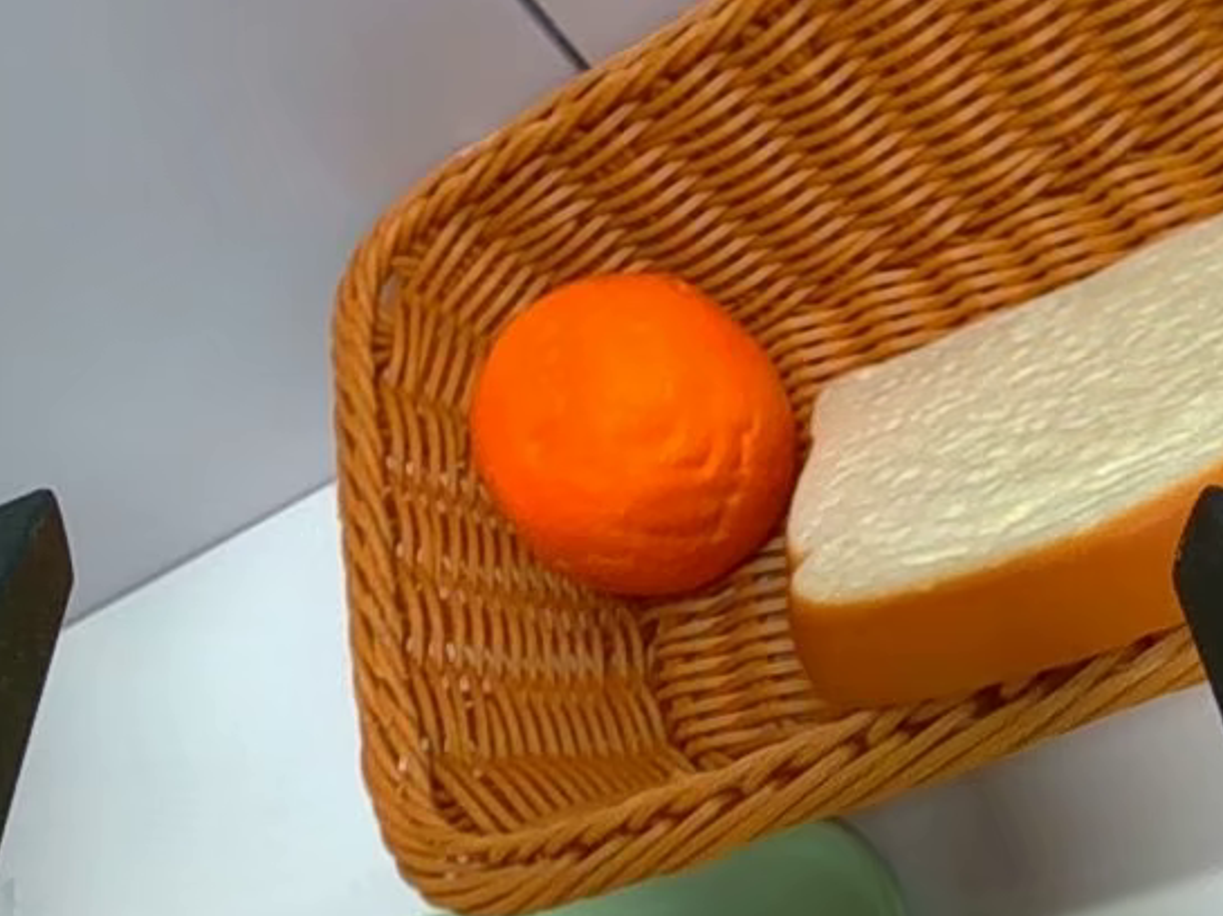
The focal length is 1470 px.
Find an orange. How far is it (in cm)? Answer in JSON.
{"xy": [633, 429], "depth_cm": 32.2}
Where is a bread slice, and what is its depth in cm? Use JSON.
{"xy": [1024, 447], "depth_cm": 25.8}
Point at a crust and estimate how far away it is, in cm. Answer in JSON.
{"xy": [954, 638], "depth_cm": 23.7}
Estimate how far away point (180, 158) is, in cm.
37.0
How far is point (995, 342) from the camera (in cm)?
31.8
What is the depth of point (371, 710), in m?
0.324
